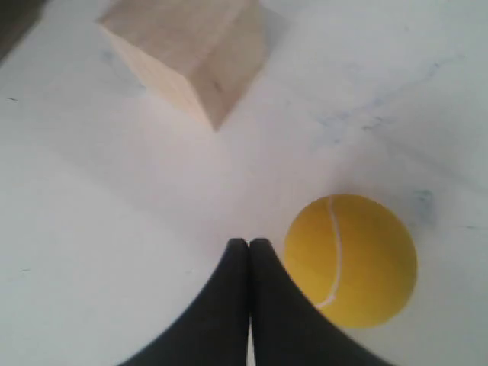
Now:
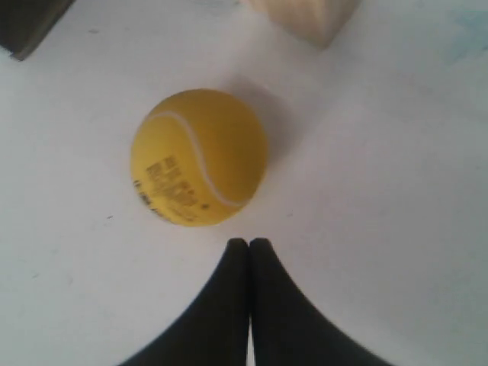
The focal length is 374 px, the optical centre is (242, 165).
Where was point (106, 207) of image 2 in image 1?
[29, 261]
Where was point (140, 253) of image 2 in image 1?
[56, 305]
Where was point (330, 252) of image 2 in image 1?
hidden
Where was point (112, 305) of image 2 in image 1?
[25, 354]
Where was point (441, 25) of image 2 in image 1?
[327, 119]
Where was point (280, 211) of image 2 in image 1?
[187, 269]
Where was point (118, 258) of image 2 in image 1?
[35, 309]
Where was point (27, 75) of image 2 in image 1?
out of view
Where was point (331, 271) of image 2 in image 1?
hidden
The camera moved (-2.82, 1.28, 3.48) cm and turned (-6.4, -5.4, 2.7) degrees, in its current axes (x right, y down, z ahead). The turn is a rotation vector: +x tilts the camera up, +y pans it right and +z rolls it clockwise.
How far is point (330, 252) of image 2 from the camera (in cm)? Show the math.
In image 1: hidden, so can't triangulate
Estimated depth ≈ 18.0 cm
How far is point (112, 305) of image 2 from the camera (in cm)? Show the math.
In image 1: (25, 354)
Lens distortion: small
Corrected for the turn = (25, 354) rotated by (6.4, 5.4, -2.7) degrees = (86, 305)
Shift in x = 86 - 112 = -26 px
Pixels from centre = 86 - 242 = -156 px
Depth = (focal length × move right - pixels from centre × move ahead) / shift = (374 × (-2.82) - (-156) × 3.48) / (-26) = (-1054.68 - (-542.88)) / (-26) = -511.8 / (-26) = 19.7 cm
